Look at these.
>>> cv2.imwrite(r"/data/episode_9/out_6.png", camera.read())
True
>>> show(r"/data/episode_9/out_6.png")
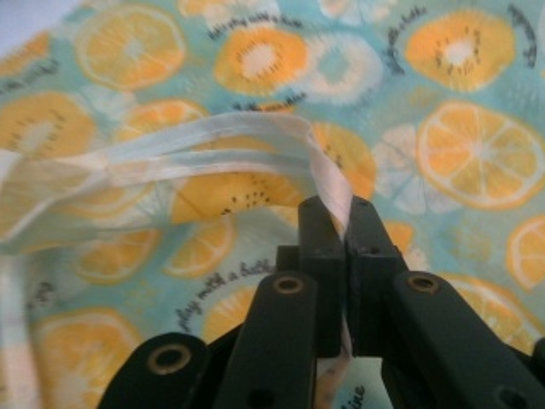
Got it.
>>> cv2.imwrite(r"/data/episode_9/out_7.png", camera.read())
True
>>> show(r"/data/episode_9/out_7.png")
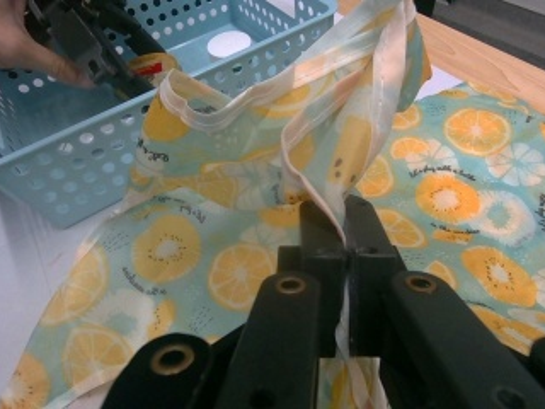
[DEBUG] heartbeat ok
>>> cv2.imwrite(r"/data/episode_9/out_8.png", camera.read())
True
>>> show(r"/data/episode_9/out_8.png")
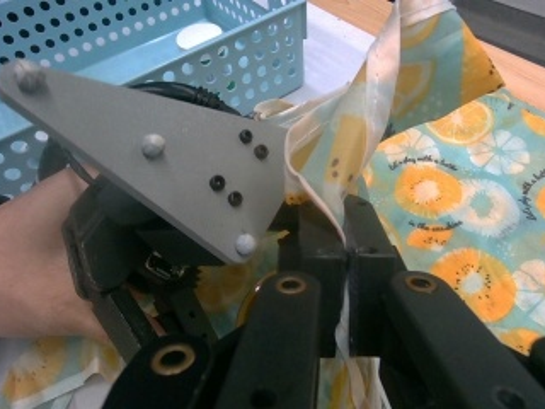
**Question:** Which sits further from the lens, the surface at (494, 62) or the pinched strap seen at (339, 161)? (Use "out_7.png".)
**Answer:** surface at (494, 62)

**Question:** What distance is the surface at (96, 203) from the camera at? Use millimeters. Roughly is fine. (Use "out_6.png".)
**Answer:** 143

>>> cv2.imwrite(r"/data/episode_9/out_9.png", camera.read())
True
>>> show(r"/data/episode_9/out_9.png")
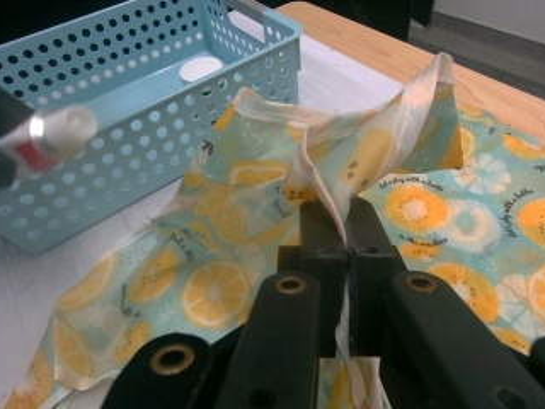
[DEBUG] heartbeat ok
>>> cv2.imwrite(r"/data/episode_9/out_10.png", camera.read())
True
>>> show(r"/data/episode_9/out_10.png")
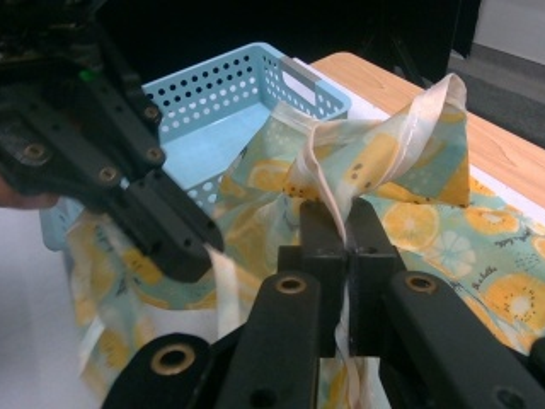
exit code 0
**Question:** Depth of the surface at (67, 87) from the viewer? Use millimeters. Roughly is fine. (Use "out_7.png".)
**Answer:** 421

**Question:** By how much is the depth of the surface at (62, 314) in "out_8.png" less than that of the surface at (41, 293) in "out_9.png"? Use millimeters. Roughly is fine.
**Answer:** 112

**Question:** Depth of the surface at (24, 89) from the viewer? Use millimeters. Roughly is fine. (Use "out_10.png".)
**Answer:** 136

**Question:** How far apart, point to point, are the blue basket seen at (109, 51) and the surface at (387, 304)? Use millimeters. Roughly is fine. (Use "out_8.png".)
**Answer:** 448

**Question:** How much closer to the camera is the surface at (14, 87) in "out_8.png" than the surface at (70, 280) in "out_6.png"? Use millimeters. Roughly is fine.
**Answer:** 46

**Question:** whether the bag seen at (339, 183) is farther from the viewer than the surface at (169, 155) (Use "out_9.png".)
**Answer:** no

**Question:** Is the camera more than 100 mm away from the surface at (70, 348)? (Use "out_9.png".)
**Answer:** yes

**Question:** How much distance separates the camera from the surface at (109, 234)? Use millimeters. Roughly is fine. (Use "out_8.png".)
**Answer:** 138

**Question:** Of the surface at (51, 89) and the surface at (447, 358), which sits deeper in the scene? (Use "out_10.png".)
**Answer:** surface at (51, 89)

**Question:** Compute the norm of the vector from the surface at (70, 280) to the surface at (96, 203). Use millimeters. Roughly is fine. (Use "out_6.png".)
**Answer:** 29

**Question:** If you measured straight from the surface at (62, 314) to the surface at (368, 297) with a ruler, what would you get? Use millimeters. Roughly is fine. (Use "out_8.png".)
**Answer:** 150

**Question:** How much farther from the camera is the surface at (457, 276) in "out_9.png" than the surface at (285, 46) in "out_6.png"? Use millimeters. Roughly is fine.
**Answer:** 48

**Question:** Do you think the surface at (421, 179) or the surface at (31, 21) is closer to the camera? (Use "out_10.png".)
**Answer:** surface at (421, 179)

